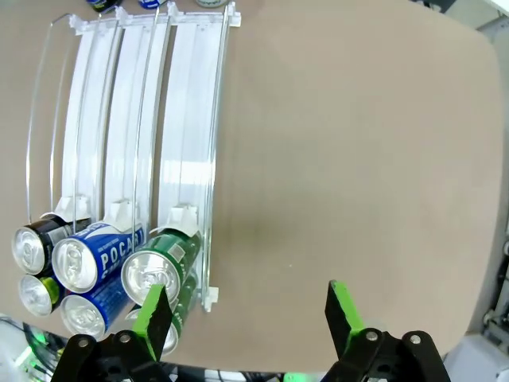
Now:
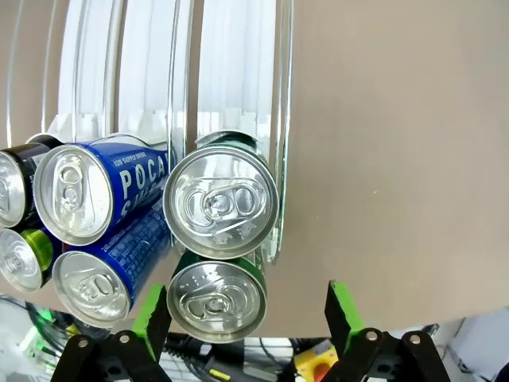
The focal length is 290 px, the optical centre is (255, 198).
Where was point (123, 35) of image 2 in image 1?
[108, 139]
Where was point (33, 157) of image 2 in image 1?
[48, 233]
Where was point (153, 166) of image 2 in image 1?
[123, 246]
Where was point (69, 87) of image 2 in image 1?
[70, 173]
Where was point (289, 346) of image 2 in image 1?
[245, 381]
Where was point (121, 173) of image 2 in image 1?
[101, 255]
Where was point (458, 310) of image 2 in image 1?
hidden
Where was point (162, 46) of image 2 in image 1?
[135, 152]
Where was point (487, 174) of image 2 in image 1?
[402, 245]
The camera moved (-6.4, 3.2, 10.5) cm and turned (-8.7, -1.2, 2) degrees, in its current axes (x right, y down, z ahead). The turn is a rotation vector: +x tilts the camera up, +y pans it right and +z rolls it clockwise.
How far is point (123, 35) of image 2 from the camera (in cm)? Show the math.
Same point in image 1: (108, 139)
Lens distortion: too large to triangulate
Depth by eye ≈ 22.2 cm
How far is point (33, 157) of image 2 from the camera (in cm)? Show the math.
Same point in image 1: (48, 233)
Lens distortion: too large to triangulate
Depth by eye ≈ 15.2 cm
